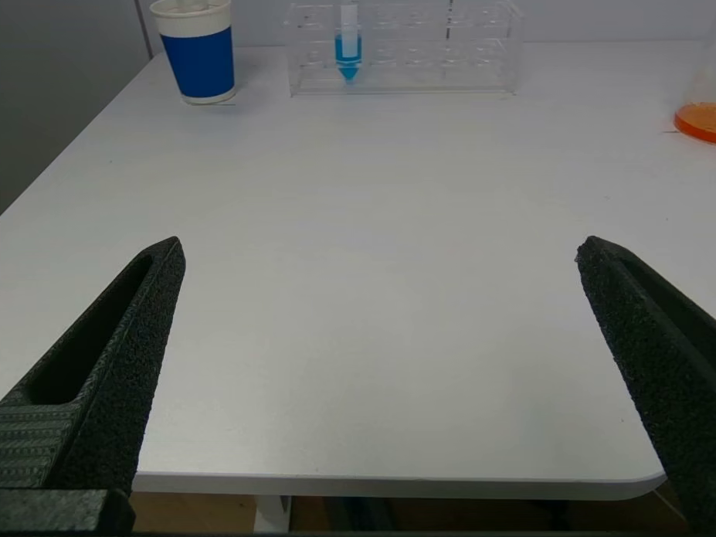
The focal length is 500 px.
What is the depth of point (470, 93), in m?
0.54
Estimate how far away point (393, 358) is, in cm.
26.5
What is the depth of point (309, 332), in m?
0.28
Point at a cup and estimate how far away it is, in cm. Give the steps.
Location: (197, 38)
Edge pixels: (166, 52), (233, 47)
Size in pixels = sqrt((233 - 166)^2 + (52 - 47)^2) = 67 px
True size ≈ 6.7 cm
Depth = focal length * true size / size in pixels = 500 * 6.7 / 67 = 50.0 cm
